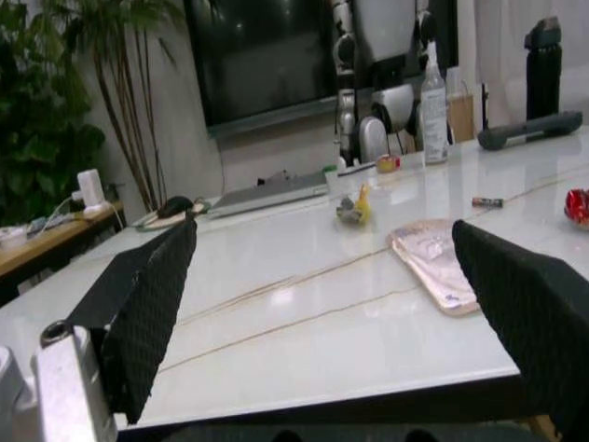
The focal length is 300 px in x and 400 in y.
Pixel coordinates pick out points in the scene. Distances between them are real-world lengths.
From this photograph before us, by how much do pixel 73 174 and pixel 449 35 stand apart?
2945 mm

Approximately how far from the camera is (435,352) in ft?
0.79

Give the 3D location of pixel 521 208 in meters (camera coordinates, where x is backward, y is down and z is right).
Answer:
(-0.432, -0.014, 0.327)

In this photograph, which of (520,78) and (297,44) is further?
(297,44)

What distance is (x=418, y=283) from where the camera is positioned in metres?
0.33

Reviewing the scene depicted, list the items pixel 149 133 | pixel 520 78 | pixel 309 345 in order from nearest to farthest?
pixel 309 345
pixel 520 78
pixel 149 133

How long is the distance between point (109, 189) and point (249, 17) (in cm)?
166.8

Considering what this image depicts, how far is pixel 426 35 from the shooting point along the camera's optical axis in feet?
3.44

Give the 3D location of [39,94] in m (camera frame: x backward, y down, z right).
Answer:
(-2.233, -0.709, -1.909)

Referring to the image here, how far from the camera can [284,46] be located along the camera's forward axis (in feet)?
7.50

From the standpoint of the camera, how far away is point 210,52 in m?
2.32

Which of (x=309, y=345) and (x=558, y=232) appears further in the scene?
(x=558, y=232)

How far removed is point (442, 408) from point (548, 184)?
424mm

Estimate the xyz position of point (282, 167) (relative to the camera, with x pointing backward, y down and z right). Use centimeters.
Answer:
(-260.0, -34.4, -9.9)

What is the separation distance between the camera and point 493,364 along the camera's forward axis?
22.2cm

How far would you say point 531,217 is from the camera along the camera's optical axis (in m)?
0.40

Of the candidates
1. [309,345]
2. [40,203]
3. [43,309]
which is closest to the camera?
[309,345]

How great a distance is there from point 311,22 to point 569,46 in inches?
59.55

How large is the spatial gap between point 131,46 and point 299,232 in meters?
2.50

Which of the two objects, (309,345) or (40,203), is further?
(40,203)

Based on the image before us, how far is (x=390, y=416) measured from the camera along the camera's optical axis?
23.2 cm

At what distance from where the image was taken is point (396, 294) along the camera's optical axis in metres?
0.32

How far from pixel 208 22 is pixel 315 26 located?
809 mm
